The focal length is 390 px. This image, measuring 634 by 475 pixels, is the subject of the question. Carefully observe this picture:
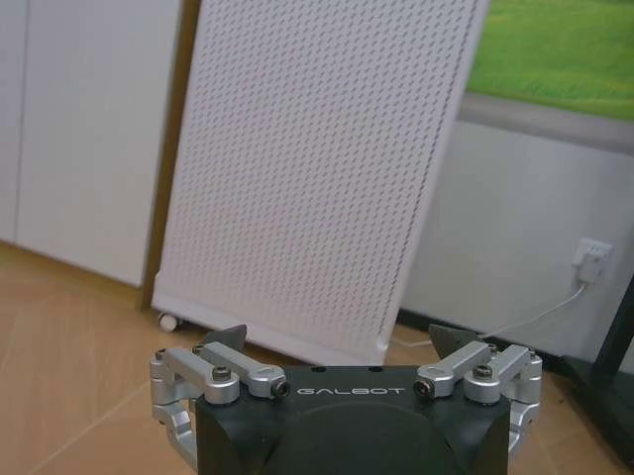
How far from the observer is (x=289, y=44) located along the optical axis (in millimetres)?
769

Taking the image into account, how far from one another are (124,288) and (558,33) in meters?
1.383

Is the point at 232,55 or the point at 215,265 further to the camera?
the point at 215,265

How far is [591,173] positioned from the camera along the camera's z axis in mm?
1126

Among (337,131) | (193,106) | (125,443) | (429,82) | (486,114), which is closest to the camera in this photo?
(125,443)

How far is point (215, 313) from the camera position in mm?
902

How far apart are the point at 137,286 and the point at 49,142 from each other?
41.8 centimetres

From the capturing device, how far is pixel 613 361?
42.11 inches

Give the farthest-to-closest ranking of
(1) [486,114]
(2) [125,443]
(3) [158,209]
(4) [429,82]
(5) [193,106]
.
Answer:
(1) [486,114] > (3) [158,209] > (5) [193,106] > (4) [429,82] > (2) [125,443]

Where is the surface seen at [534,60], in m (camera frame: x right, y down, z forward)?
(0.630, -0.527, 1.115)

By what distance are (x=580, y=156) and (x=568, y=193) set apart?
0.357 feet

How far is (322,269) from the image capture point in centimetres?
82.2

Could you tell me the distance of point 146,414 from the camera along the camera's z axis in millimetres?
677

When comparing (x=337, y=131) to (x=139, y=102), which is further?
(x=139, y=102)

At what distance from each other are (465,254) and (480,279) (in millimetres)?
95

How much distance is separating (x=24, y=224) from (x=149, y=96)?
0.505 meters

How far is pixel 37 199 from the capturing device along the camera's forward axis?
1.000 meters

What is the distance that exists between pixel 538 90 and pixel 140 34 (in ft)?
3.518

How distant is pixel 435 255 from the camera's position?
127.7 cm

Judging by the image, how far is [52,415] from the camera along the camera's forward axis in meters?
0.635

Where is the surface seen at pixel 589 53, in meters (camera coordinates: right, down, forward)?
(0.766, -0.529, 1.079)

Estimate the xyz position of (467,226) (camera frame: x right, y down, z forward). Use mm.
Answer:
(478, -52, 1237)

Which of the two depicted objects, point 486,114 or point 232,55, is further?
point 486,114
